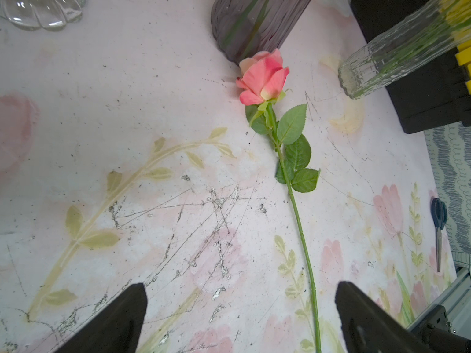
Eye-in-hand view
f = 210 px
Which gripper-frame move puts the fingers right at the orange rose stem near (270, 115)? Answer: right by 4.1 centimetres, up by 3.2 centimetres, forward by 22.9 centimetres
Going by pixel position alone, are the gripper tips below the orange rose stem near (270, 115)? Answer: yes
